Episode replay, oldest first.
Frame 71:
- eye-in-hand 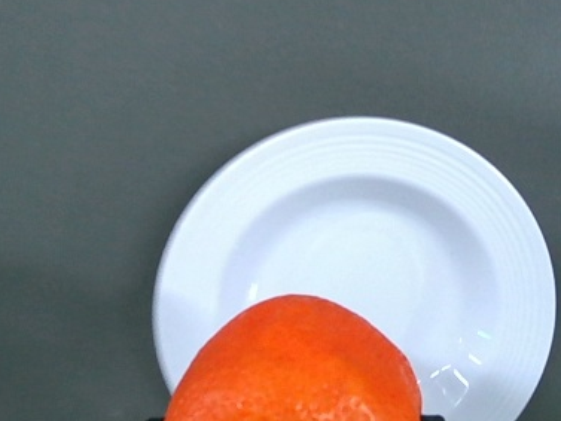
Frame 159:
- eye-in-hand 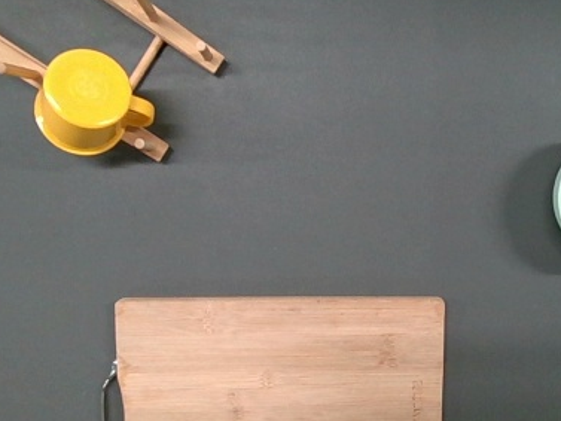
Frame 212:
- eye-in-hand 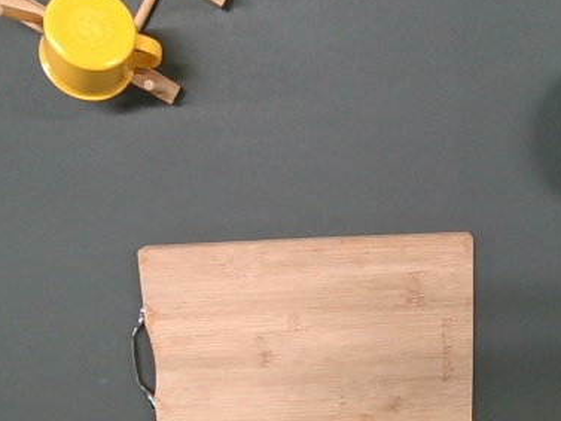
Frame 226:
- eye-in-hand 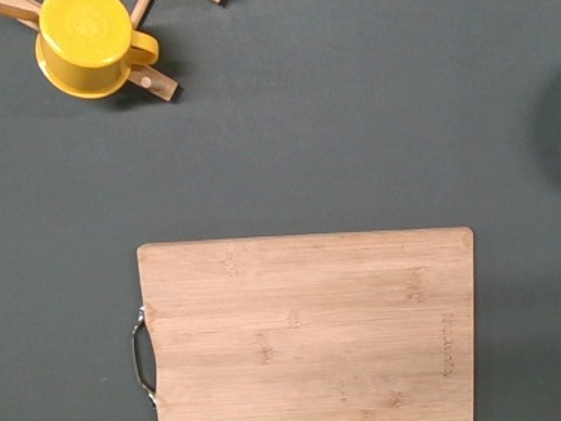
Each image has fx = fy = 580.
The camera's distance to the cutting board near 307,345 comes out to 57.9cm.
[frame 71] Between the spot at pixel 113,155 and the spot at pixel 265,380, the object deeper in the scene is the spot at pixel 113,155.
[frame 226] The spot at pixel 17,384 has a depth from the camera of 62.4cm.
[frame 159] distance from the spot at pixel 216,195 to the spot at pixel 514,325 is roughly 33.6cm
